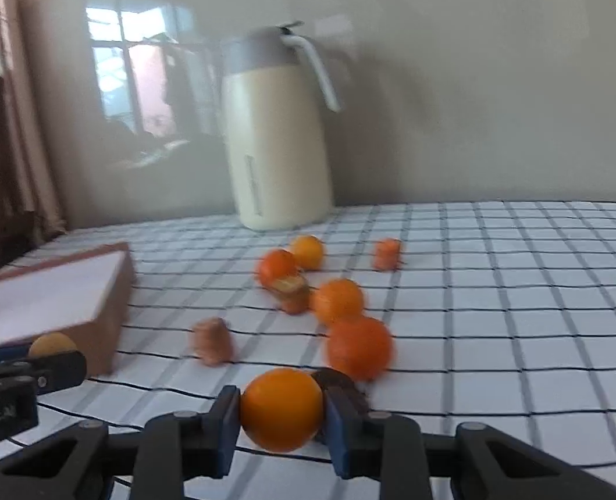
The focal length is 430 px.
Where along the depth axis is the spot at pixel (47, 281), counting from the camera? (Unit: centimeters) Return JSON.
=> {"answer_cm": 45.2}
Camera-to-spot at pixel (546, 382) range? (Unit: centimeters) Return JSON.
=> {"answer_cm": 22.1}
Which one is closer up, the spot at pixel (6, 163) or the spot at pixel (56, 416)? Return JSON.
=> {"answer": "spot at pixel (56, 416)"}
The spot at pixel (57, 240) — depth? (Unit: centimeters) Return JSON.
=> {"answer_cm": 75.9}
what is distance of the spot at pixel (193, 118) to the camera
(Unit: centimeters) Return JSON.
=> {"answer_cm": 70.8}
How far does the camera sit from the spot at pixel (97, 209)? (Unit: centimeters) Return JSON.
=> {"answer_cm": 83.0}
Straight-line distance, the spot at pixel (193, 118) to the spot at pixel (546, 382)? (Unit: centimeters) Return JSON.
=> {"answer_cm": 66.6}
